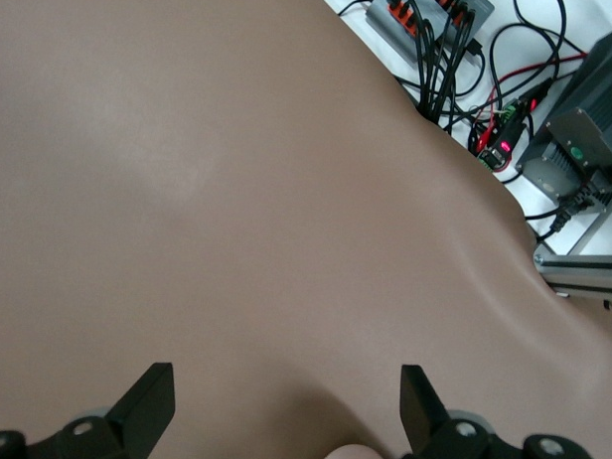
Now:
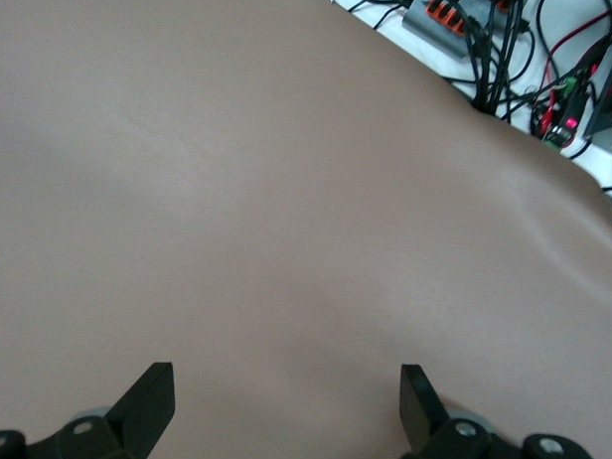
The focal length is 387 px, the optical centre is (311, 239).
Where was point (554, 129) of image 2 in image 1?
[489, 149]
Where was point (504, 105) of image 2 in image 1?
[446, 117]
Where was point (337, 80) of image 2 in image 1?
[290, 51]
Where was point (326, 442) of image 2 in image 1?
[193, 416]
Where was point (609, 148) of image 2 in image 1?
[537, 182]
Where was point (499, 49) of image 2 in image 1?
[448, 60]
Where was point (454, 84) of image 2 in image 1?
[404, 86]
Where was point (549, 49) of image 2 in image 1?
[497, 78]
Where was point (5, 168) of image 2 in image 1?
out of view
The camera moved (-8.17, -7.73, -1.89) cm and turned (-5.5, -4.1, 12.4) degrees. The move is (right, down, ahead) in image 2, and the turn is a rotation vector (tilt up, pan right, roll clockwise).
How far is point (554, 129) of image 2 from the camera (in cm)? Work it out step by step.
Match in image 1: (489, 149)
Lens distortion: small
With the camera's turn undone = (489, 149) rotated by (5.5, 4.1, -12.4) degrees = (500, 63)
Disparity in y = 63 - 129 = -66 px
Pixels from centre = 63 - 239 = -176 px
Depth = (focal length * move down - pixels from centre * move ahead) / disparity = (387 * (-7.73) - (-176) * (-1.89)) / (-66) = (-2991.51 - 332.64) / (-66) = -3324.15 / (-66) = 50.4 cm
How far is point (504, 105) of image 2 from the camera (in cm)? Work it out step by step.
Match in image 1: (446, 117)
Lens distortion: small
With the camera's turn undone = (446, 117) rotated by (5.5, 4.1, -12.4) degrees = (448, 40)
Disparity in y = 40 - 105 = -65 px
Pixels from centre = 40 - 239 = -199 px
Depth = (focal length * move down - pixels from centre * move ahead) / disparity = (387 * (-7.73) - (-199) * (-1.89)) / (-65) = (-2991.51 - 376.11) / (-65) = -3367.62 / (-65) = 51.8 cm
